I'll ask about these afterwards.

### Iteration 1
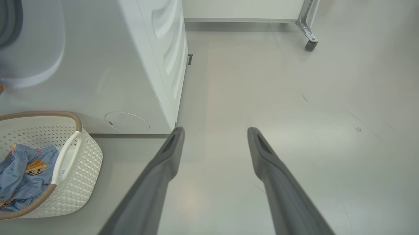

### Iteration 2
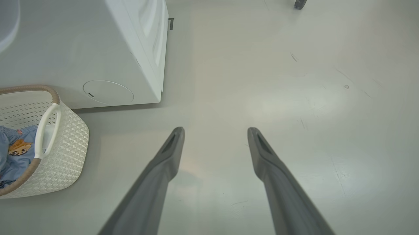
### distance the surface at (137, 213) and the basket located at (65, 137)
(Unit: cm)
approximately 39.6 cm

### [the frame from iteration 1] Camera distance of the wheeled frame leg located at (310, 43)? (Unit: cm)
approximately 73.6 cm

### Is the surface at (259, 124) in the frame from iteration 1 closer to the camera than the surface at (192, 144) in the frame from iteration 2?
no

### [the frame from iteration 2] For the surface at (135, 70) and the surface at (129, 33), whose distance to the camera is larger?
the surface at (135, 70)

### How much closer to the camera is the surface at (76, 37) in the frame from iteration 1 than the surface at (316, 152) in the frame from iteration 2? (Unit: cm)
18.5 cm

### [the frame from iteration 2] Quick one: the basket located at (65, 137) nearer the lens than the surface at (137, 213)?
no

